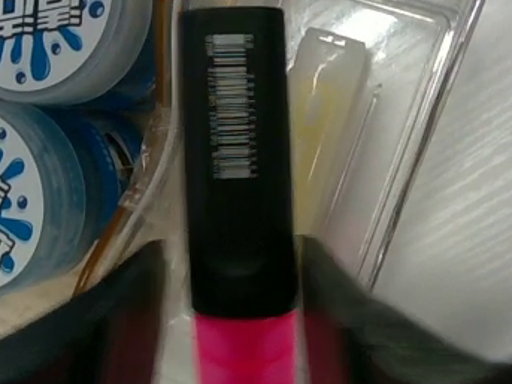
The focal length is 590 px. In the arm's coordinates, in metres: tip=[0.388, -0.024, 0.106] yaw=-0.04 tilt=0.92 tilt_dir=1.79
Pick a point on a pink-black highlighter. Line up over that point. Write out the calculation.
Pink-black highlighter: at (238, 157)
Where the gripper would land: (231, 254)
Error right in the picture ≈ 0.009 m
Error up in the picture ≈ 0.023 m
Picture right, in the arm's axes = (cos(yaw), sin(yaw)) = (cos(-0.04), sin(-0.04)) = (0.999, -0.040)
Picture up, in the arm's axes = (-sin(yaw), cos(yaw)) = (0.040, 0.999)
Move = error right × picture right + error up × picture up = 0.009 × (0.999, -0.040) + 0.023 × (0.040, 0.999) = (0.010, 0.023) m
New position = tip + move = (0.388, -0.024) + (0.010, 0.023) = (0.398, -0.001) m
Distance to move = √(0.010² + 0.023²) = 0.025 m
Lined up before moving (within 0.02 m)? 0.025 ≥ 0.02, so no
